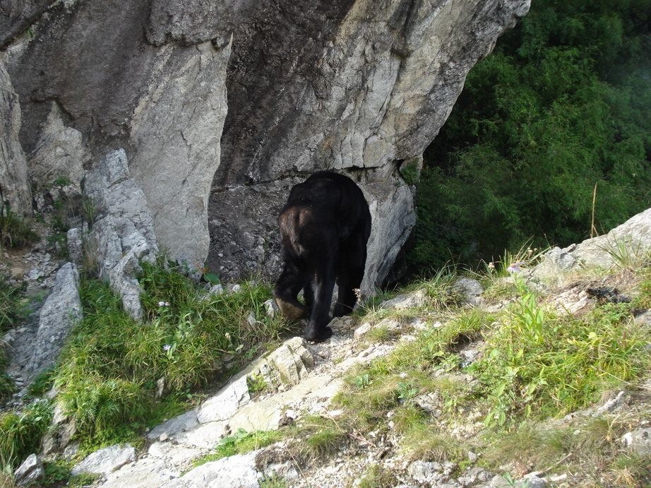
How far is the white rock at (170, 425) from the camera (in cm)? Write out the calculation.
Edges: (147, 437), (197, 415)
Actual size ≈ 41.4 cm
Size in the image = √((197 - 147)² + (437 - 415)²) = 55 px
Focal length ≈ 630 px
Distance from the camera = focal length · actual size / size in the image = 630 · 41.4 / 55 = 474.2 cm
